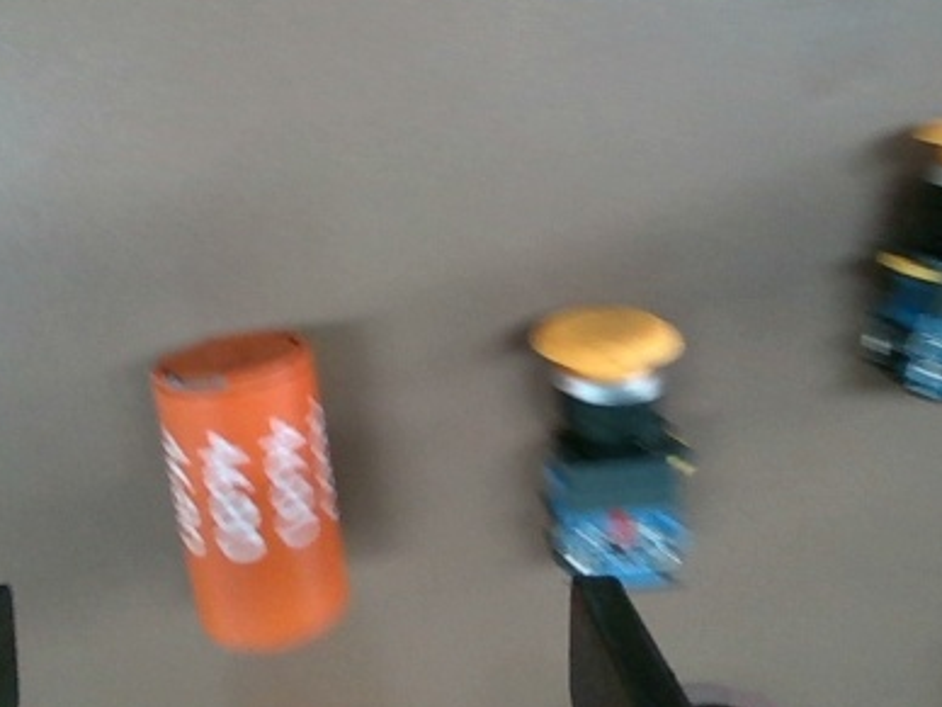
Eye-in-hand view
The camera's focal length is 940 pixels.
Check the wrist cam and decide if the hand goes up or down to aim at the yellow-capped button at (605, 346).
up
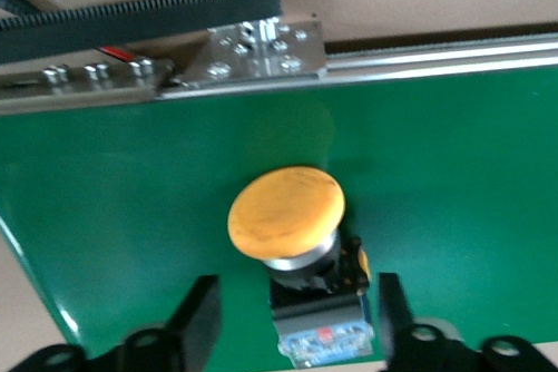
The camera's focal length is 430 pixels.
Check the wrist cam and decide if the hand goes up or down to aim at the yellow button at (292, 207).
up
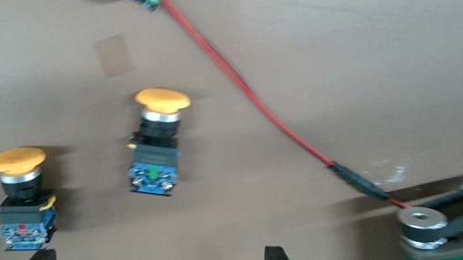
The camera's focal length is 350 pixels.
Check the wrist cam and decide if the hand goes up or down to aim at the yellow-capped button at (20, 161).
up
